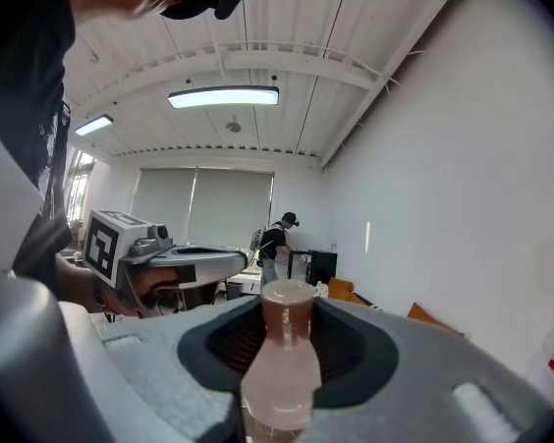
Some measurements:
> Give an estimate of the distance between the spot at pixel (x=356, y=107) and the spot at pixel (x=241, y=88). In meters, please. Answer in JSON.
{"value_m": 1.36}
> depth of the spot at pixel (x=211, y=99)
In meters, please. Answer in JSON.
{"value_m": 1.25}
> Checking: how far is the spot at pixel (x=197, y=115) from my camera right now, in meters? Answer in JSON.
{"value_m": 1.95}
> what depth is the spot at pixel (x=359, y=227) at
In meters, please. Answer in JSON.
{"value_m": 1.69}
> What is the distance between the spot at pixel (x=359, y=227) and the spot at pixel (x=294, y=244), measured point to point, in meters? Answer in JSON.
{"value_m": 1.46}
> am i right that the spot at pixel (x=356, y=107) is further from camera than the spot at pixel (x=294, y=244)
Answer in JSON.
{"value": false}
